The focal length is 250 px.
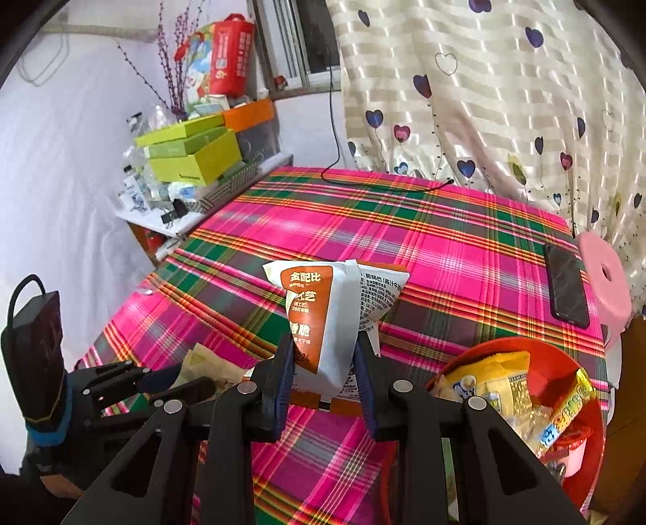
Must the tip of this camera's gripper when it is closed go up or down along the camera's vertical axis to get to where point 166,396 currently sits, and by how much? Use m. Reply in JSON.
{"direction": "down", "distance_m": 0.048}

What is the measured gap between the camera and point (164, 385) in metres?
0.156

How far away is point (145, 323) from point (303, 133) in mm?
715

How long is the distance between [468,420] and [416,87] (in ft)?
2.171

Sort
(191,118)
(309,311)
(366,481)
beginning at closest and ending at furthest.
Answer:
(309,311)
(366,481)
(191,118)

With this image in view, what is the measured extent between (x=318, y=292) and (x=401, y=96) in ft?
1.966

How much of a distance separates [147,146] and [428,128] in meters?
0.779

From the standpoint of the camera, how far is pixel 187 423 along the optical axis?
6.3 centimetres

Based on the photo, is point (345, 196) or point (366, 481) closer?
point (366, 481)

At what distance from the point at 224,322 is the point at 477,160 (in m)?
0.602

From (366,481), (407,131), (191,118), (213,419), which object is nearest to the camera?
(213,419)

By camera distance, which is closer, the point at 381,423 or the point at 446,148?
the point at 381,423

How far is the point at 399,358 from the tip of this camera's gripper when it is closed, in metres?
0.141

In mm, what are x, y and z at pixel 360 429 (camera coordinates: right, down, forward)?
(34, 140, 191)

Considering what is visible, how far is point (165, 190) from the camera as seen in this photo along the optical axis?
61.9 centimetres

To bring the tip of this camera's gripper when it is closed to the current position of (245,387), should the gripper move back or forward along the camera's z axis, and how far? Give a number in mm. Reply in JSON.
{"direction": "back", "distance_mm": 51}

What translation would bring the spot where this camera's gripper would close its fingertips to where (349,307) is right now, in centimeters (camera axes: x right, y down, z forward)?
(1.2, -2.1, -1.4)

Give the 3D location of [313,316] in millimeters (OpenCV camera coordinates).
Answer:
(-4, 19, 115)

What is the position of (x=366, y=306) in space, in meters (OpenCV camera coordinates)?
(0.022, 0.016, 0.122)

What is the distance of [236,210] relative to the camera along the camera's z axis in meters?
0.516

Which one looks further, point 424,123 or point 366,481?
point 424,123

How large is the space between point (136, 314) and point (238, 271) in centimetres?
20.6

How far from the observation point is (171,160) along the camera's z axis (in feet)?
1.676

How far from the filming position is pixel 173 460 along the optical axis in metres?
0.043

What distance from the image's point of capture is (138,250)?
39.44 inches

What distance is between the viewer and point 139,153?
58.0 centimetres

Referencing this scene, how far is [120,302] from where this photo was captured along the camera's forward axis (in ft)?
3.168
